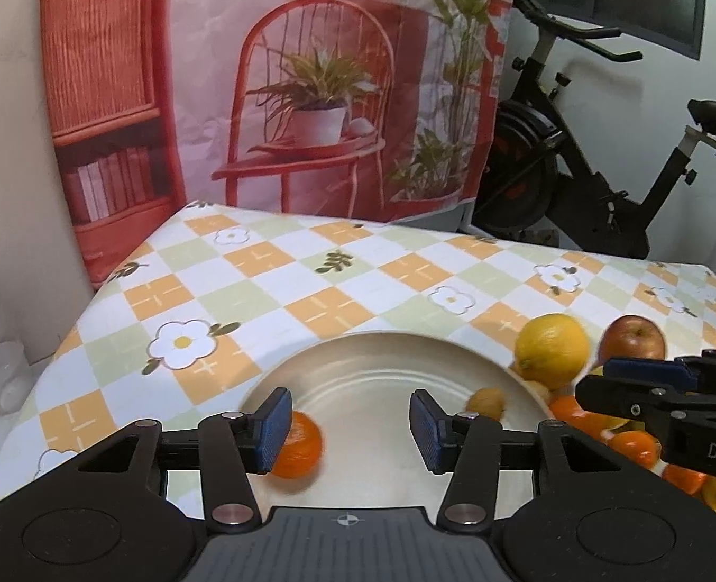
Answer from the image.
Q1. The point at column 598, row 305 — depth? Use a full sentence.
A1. From the lens, the point at column 598, row 305 is about 37.6 cm away.

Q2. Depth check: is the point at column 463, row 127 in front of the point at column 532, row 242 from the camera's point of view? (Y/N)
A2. Y

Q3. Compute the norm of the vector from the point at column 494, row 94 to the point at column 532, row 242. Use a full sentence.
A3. From the point at column 494, row 94 to the point at column 532, row 242 it is 60.7 cm.

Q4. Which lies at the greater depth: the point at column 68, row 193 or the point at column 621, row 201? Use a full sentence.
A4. Comparing the point at column 68, row 193 with the point at column 621, row 201, the object at greater depth is the point at column 621, row 201.

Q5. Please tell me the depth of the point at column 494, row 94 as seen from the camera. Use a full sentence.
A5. The range from the camera to the point at column 494, row 94 is 112.9 cm.

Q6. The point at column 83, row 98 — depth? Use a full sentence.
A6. The camera sees the point at column 83, row 98 at a depth of 44.4 cm.

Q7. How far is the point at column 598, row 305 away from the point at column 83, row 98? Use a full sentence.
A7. As the crow flies, the point at column 598, row 305 to the point at column 83, row 98 is 75.0 cm.

